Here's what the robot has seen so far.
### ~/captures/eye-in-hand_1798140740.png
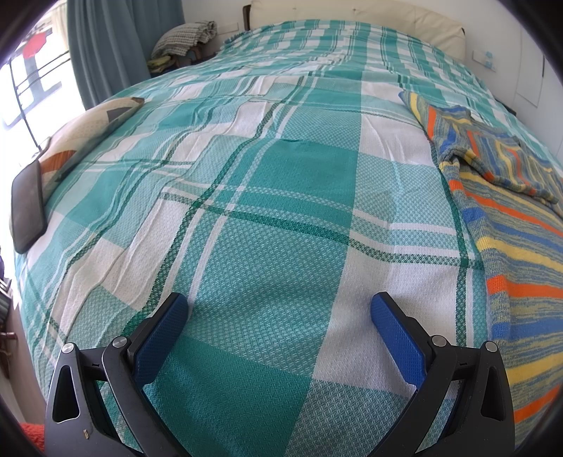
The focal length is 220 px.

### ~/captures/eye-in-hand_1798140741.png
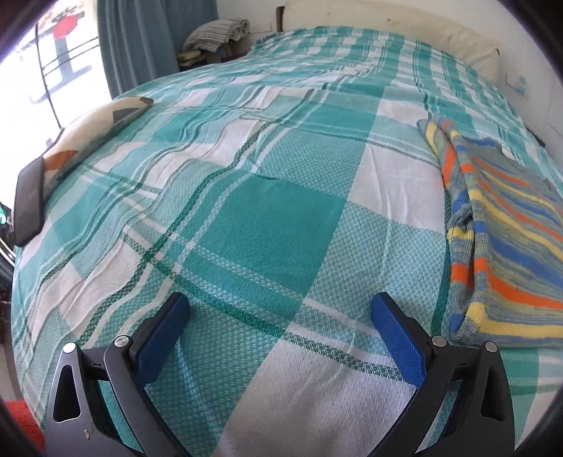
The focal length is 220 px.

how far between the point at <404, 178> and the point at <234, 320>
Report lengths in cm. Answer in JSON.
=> {"answer_cm": 14.6}
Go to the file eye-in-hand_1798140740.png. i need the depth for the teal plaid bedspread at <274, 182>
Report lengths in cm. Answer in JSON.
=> {"answer_cm": 13.9}
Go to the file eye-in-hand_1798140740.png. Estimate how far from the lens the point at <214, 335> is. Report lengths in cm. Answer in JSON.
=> {"answer_cm": 8.5}
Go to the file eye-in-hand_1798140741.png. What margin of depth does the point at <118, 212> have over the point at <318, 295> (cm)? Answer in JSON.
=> {"answer_cm": 4.7}
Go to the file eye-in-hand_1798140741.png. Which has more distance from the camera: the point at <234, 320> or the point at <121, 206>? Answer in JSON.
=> {"answer": "point at <121, 206>"}
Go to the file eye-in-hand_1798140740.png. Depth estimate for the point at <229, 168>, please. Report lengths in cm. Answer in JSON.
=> {"answer_cm": 15.4}
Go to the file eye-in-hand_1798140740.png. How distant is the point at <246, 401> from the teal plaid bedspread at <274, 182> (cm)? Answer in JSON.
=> {"answer_cm": 12.3}
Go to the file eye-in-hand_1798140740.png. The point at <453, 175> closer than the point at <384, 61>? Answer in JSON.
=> {"answer": true}
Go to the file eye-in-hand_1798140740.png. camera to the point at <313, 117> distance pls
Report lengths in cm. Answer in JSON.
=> {"answer_cm": 19.3}
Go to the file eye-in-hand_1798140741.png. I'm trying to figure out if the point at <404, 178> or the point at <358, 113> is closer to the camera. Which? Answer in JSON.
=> {"answer": "point at <404, 178>"}
